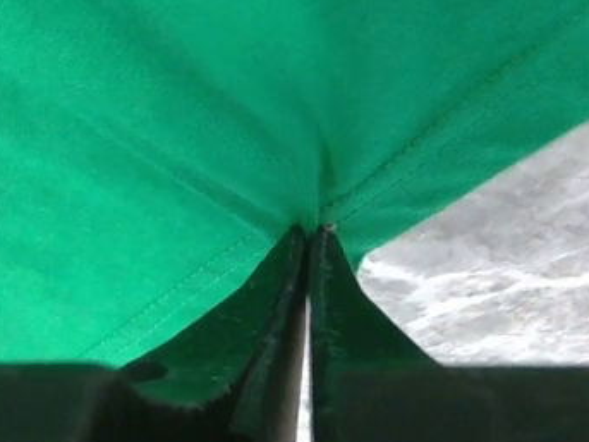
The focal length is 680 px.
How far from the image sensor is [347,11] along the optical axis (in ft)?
0.37

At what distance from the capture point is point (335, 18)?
11.3 centimetres

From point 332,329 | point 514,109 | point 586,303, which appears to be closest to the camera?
point 332,329

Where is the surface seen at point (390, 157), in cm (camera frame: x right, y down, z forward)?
(2.0, -1.3, 14.0)

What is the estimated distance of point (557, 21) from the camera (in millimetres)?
119

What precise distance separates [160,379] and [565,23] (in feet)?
0.31

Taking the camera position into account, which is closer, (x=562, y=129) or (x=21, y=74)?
(x=21, y=74)

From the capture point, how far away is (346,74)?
4.84 inches

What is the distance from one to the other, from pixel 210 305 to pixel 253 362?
9.3 centimetres

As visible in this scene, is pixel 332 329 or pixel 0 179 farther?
pixel 0 179

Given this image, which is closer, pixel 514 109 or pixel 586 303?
pixel 514 109

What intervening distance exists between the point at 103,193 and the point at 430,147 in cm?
6.7

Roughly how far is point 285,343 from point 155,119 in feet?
0.18

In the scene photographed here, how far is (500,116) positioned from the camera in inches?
5.32

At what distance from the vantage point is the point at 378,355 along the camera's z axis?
82 mm

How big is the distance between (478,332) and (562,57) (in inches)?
4.47

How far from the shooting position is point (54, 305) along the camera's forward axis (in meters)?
0.17

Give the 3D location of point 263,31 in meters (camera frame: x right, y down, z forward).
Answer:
(-0.005, -0.032, 0.113)

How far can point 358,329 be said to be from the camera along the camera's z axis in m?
0.09

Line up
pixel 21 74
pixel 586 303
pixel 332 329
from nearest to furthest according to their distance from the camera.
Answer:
pixel 332 329
pixel 21 74
pixel 586 303

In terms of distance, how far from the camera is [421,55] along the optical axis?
0.12 meters

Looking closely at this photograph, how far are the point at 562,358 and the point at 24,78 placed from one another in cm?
20.1

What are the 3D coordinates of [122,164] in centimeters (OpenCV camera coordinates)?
(-3.3, -1.1, 13.3)
